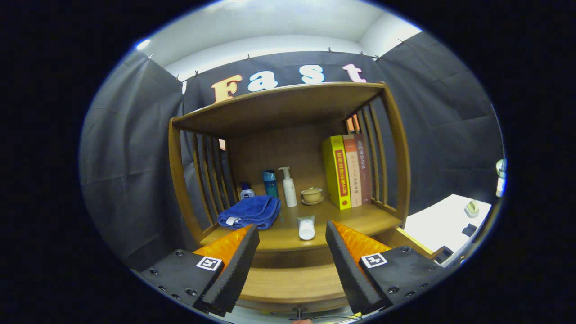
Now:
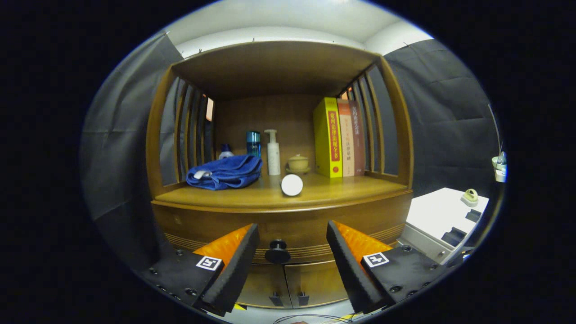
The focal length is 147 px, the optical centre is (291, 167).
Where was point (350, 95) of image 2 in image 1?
[356, 123]
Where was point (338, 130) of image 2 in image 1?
[345, 168]
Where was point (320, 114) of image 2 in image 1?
[327, 150]
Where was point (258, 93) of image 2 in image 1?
[266, 129]
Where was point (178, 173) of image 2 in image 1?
[210, 216]
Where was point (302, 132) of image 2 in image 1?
[312, 163]
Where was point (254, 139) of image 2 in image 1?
[270, 178]
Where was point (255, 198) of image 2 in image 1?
[280, 239]
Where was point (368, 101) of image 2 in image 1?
[372, 130]
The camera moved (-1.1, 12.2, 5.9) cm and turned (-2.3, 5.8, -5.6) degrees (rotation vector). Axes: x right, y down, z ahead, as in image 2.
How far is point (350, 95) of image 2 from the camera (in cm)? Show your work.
In image 1: (356, 123)
Lens distortion: too large to triangulate
Depth ≈ 45.2 cm
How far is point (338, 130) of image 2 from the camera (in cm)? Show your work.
In image 1: (345, 168)
Lens distortion: too large to triangulate
Depth ≈ 40.3 cm
